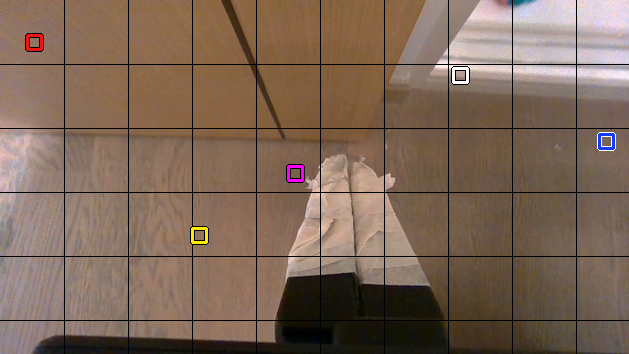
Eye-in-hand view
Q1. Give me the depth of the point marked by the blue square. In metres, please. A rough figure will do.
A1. 0.67 m

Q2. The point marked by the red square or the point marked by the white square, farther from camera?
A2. the point marked by the white square

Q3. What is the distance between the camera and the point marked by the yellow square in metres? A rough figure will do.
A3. 0.65 m

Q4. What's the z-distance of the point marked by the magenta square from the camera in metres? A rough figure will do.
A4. 0.67 m

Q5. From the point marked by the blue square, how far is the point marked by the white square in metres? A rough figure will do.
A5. 0.35 m

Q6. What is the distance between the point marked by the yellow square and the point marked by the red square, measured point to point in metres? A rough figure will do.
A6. 0.42 m

